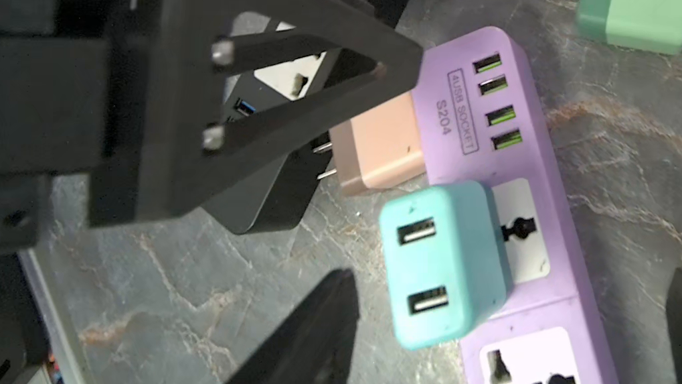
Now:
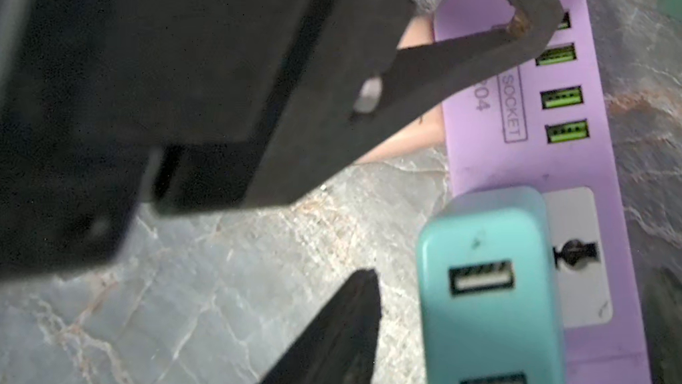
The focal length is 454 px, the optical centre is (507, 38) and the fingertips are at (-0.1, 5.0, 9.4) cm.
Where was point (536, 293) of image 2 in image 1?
[448, 235]
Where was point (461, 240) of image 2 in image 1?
[402, 209]
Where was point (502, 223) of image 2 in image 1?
[427, 195]
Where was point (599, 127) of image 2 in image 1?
[527, 133]
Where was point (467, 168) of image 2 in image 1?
[440, 177]
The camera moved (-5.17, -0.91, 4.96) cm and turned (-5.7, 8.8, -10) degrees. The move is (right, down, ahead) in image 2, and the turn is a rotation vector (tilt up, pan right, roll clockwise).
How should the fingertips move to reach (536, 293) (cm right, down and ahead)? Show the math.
In image 1: (448, 235)
Lens distortion: small
Corrected for the turn = (448, 235) rotated by (5.7, -8.8, 10) degrees = (349, 171)
Parallax in x = 349 − 536 = -187 px
Pixels from centre = 349 − 507 = -158 px
Depth = (focal length × move right − pixels from centre × move ahead) / parallax = (454 × (-5.17) − (-158) × 4.96) / (-187) = (-2347.18 − (-783.68)) / (-187) = -1563.5 / (-187) = 8.4 cm
Right of the camera ≈ 0.5 cm
Down from the camera ≈ 4.4 cm
From the fingertips = (right, down, depth) − fingertips = (0.5, 4.4, 8.4) − (-0.1, 5.0, 9.4) = (0.6, -0.6, -1.0) cm
Would closing now pinch that exact spot? maybe
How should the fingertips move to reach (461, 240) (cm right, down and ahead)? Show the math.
In image 1: (402, 209)
Lens distortion: small
Corrected for the turn = (402, 209) rotated by (5.7, -8.8, 10) degrees = (305, 140)
Parallax in x = 305 − 461 = -156 px
Pixels from centre = 305 − 507 = -202 px
Depth = (focal length × move right − pixels from centre × move ahead) / parallax = (454 × (-5.17) − (-202) × 4.96) / (-156) = (-2347.18 − (-1001.92)) / (-156) = -1345.26 / (-156) = 8.6 cm
Right of the camera ≈ -0.9 cm
Down from the camera ≈ 3.6 cm
From the fingertips = (right, down, depth) − fingertips = (-0.9, 3.6, 8.6) − (-0.1, 5.0, 9.4) = (-0.8, -1.4, -0.8) cm
Would closing now pinch that exact spot? maybe
